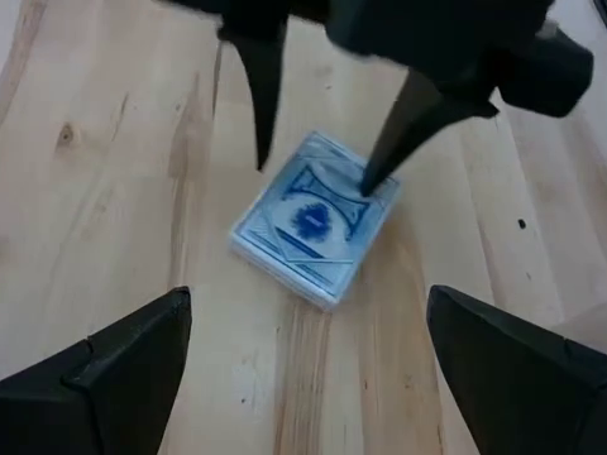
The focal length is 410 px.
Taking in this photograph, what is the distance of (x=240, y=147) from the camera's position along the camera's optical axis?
25.5 cm

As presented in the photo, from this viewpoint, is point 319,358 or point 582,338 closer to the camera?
point 319,358

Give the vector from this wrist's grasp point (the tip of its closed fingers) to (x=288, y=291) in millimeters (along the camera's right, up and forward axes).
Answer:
(-11, -15, 112)

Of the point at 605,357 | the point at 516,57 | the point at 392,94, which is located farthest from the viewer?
the point at 392,94

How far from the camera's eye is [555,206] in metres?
0.296

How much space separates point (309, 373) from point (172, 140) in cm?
15.6

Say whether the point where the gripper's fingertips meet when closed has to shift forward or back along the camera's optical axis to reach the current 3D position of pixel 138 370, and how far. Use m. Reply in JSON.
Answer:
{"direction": "back", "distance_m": 0.038}

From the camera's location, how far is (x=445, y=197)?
0.906ft

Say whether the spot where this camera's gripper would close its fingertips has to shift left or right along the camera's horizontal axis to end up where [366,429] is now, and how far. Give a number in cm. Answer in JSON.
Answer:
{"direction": "right", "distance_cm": 2.8}

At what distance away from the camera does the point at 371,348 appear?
8.64 inches

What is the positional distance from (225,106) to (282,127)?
0.040 m

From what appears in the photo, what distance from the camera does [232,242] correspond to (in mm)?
211

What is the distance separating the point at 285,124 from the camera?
0.272 meters

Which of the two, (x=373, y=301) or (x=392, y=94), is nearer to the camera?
(x=373, y=301)

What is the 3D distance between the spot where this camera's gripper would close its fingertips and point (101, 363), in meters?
0.058

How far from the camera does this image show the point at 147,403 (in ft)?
0.251

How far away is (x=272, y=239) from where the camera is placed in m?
0.213

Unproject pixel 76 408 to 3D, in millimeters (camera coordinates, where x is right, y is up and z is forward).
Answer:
(-31, -25, 54)

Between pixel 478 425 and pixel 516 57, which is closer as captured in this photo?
pixel 478 425

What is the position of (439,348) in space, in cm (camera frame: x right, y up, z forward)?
(3.3, -3.0, 10.2)

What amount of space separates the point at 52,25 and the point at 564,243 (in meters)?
0.372

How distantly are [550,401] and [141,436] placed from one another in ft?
0.234

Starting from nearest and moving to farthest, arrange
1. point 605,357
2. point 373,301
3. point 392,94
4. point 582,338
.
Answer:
point 605,357 < point 373,301 < point 582,338 < point 392,94

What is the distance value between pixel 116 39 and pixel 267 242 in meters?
0.183

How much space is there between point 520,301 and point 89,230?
25.2 cm

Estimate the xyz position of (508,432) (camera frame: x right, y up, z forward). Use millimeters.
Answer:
(38, -38, 78)

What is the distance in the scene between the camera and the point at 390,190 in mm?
246
